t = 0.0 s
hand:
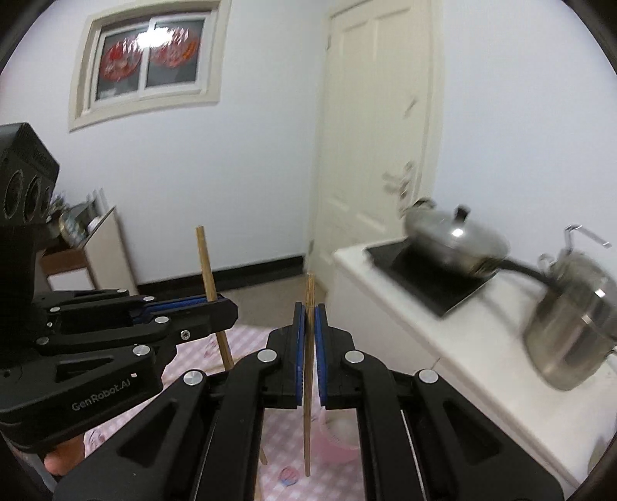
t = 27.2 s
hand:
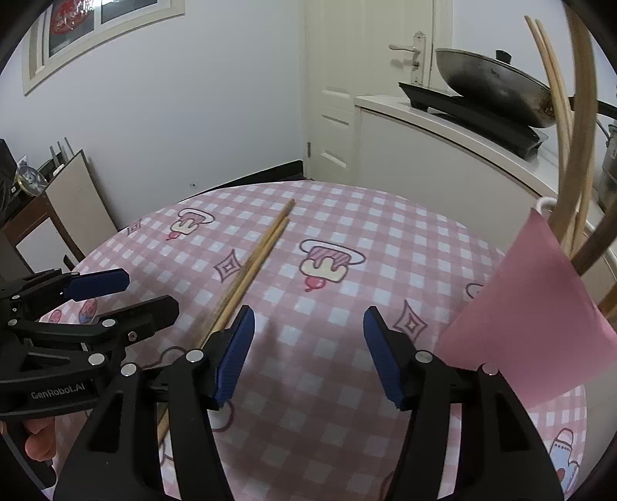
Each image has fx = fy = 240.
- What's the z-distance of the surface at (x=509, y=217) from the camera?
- 0.8 feet.
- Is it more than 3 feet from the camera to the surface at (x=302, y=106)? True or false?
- True.
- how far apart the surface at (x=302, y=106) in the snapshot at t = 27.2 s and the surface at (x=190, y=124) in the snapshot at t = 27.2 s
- 2.3 feet.
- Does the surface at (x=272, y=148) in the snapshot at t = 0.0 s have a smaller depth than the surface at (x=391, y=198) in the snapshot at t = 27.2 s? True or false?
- False.
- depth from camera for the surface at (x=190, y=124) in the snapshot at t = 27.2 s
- 3.6 feet.
